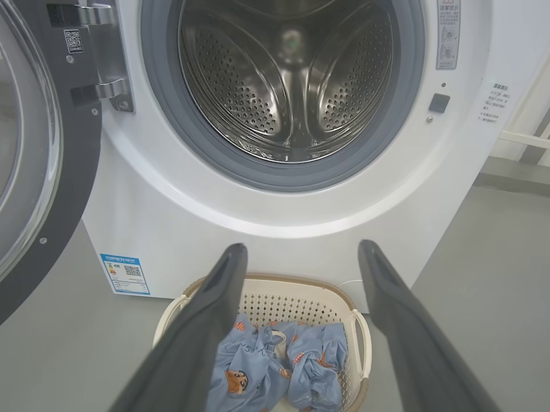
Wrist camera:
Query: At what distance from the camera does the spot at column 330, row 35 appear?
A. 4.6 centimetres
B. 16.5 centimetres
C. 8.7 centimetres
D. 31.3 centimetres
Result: D.
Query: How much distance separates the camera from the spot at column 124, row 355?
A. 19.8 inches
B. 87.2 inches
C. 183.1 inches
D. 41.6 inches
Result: A.
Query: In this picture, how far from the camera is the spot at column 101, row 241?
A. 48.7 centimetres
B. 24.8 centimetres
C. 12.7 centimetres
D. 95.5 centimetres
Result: A.
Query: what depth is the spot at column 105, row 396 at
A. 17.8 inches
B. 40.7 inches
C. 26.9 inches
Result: A.
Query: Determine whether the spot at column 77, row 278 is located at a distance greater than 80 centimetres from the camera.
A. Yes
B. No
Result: B.
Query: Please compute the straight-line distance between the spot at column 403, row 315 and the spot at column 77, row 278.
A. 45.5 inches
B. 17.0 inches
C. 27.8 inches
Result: C.
